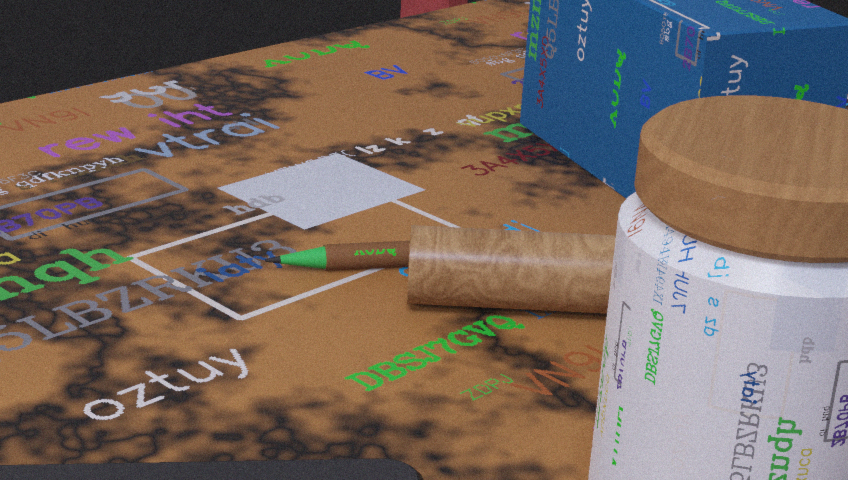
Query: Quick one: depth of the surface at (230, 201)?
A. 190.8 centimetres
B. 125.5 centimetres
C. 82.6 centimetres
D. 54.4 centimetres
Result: D.
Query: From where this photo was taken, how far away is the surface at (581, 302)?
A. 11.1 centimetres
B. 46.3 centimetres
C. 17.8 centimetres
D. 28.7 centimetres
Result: B.
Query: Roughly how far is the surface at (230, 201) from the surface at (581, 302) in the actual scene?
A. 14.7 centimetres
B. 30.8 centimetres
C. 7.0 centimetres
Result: A.
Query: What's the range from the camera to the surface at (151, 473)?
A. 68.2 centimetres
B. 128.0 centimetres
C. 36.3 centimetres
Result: C.
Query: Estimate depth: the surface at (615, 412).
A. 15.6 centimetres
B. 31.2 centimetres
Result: B.
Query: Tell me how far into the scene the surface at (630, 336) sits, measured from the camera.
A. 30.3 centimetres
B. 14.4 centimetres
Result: A.
